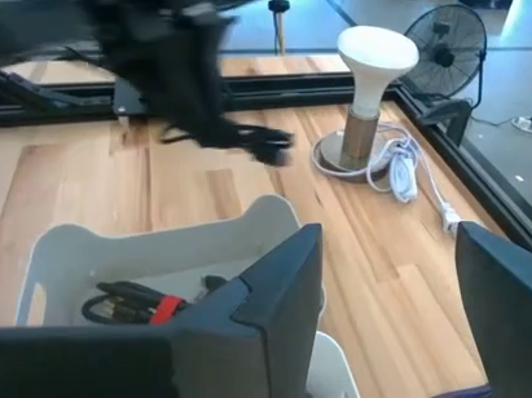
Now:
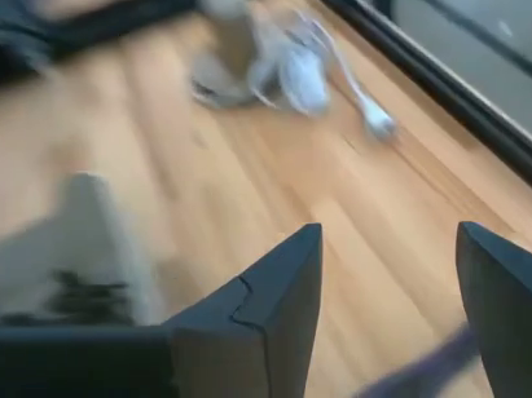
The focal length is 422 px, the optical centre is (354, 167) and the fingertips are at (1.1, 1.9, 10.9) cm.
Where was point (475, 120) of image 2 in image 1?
[522, 237]
